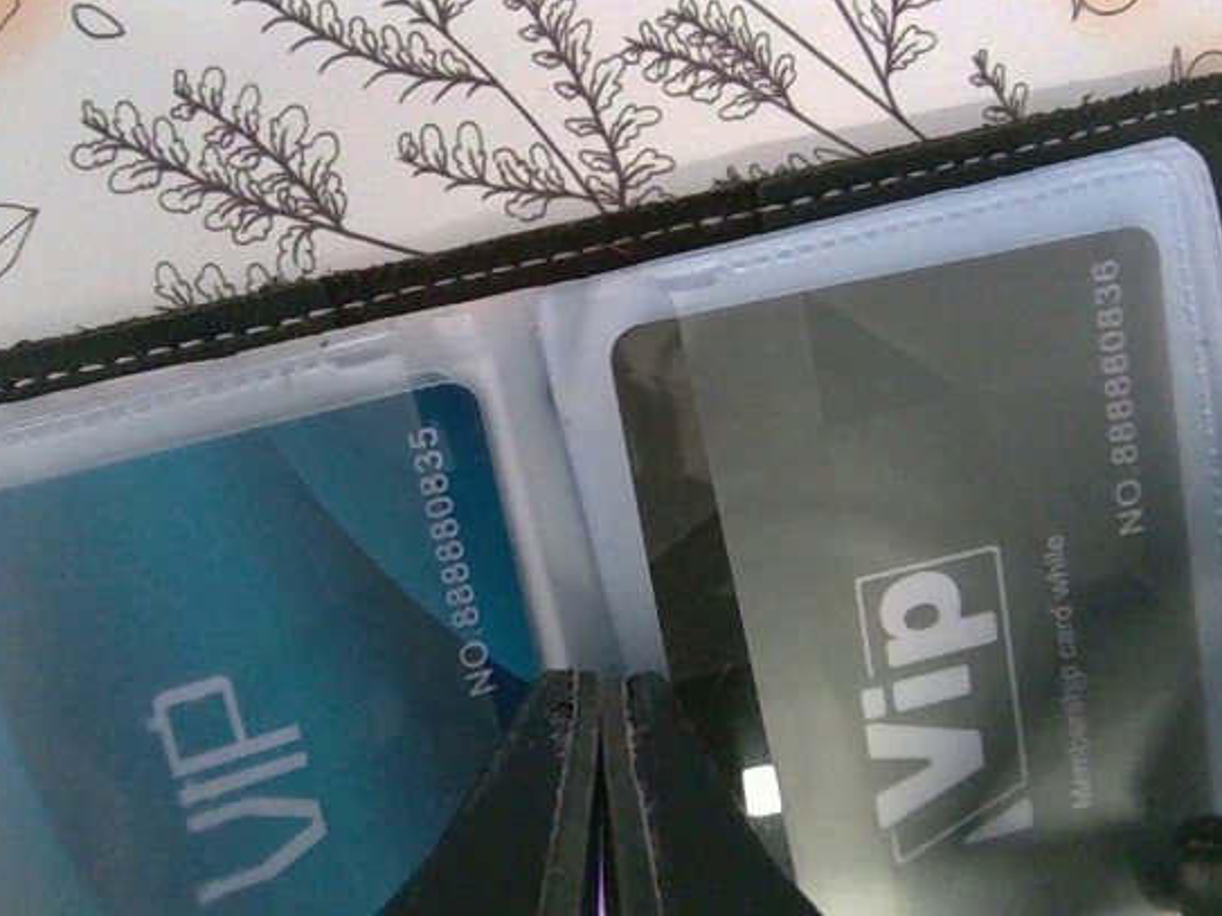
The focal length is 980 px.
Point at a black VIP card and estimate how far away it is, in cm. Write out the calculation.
Pixel: (903, 442)
Endpoints: (666, 650), (1186, 556)
Span in pixels = sqrt((1186 - 666)^2 + (650 - 556)^2) = 528 px
Actual span: about 5.5 cm
Distance = focal length * actual span / span in pixels = 980 * 5.5 / 528 = 10.2 cm
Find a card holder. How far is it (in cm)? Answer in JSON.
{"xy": [136, 633], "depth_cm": 8.7}
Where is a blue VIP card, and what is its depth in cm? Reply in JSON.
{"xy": [201, 633], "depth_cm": 8.8}
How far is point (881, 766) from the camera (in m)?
0.096
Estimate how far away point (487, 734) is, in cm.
9.3
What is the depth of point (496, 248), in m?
0.095
